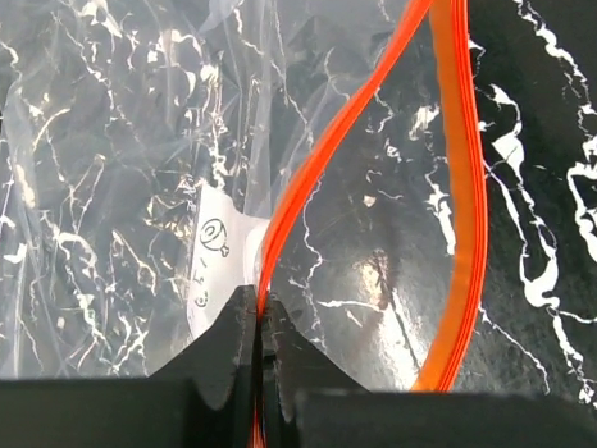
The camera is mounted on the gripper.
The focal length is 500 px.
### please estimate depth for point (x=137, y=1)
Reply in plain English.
From the viewpoint of this photo, point (x=137, y=1) is 291 mm away.

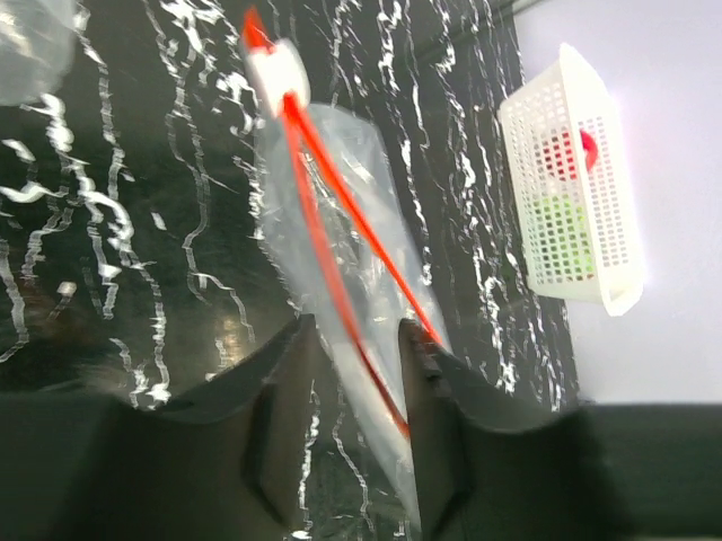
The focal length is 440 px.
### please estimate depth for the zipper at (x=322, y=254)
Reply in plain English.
From the viewpoint of this photo, the zipper at (x=322, y=254) is 339 mm away.

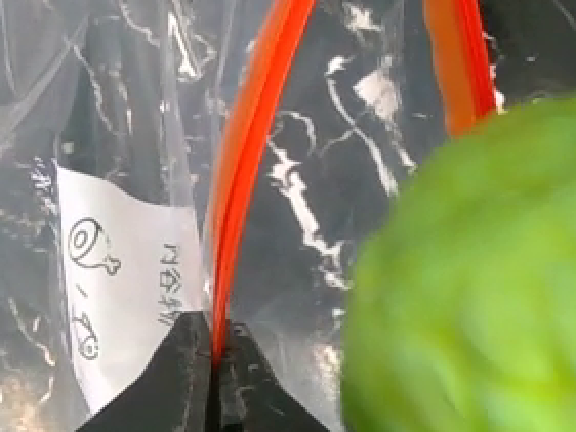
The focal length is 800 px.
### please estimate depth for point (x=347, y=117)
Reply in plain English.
From the viewpoint of this photo, point (x=347, y=117) is 313 mm away.

